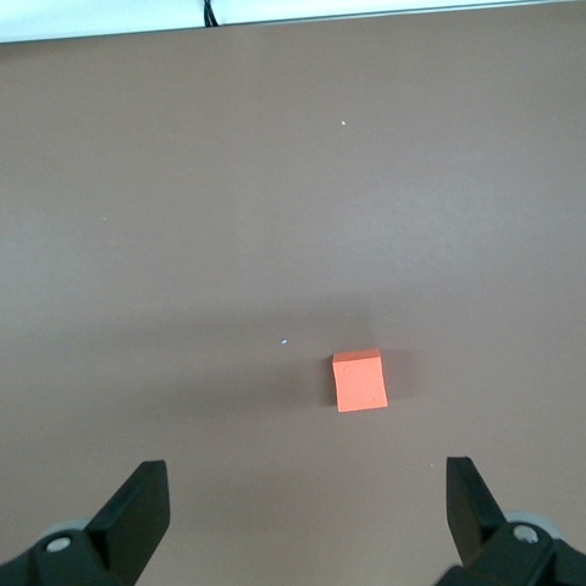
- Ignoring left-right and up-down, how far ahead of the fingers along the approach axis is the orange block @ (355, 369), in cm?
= 40.1
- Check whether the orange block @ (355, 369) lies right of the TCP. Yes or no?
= Yes.
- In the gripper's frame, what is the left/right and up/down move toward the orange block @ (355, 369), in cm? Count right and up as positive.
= (3.5, -7.7)
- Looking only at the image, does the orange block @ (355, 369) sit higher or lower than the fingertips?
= Higher.
